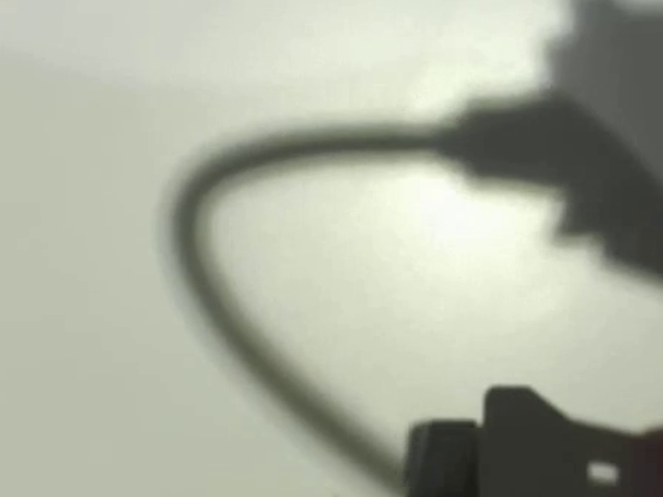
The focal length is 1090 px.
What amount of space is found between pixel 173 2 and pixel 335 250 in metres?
0.05

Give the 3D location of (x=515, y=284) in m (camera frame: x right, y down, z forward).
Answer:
(0.030, 0.006, 0.178)

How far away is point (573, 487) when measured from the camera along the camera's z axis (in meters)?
0.18

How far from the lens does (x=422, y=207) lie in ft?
0.59

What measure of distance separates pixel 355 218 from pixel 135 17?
0.160ft

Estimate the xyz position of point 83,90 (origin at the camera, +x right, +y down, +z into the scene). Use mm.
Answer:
(-40, -26, 195)

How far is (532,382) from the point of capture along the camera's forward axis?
0.18 m

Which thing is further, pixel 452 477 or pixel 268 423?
pixel 268 423

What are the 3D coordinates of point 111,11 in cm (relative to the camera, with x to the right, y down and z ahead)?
(-3.5, -3.9, 19.2)

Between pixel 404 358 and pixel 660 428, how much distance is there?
0.147 ft

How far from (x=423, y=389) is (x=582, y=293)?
3.2 cm

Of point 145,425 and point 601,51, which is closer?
point 601,51

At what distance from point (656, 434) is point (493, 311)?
34 mm

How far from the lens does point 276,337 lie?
19.0 centimetres

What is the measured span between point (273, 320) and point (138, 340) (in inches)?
0.95

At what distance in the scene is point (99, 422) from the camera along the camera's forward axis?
20.0cm

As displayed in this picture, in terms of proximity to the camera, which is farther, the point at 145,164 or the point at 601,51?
the point at 145,164

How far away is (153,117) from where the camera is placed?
0.19 meters

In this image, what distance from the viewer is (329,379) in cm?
18.8

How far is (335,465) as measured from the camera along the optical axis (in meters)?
0.19

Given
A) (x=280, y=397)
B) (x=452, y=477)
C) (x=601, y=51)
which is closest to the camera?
(x=452, y=477)

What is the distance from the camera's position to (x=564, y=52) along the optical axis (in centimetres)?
17.2

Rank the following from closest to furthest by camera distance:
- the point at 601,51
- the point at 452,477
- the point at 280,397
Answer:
the point at 452,477 → the point at 601,51 → the point at 280,397
